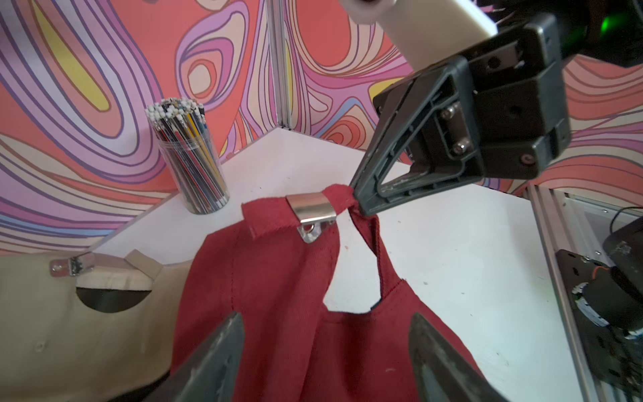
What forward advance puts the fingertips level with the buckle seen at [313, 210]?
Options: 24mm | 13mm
24mm
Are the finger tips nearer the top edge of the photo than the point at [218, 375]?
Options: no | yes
yes
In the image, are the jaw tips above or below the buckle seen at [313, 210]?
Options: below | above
below
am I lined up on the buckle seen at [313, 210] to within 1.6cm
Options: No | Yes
No
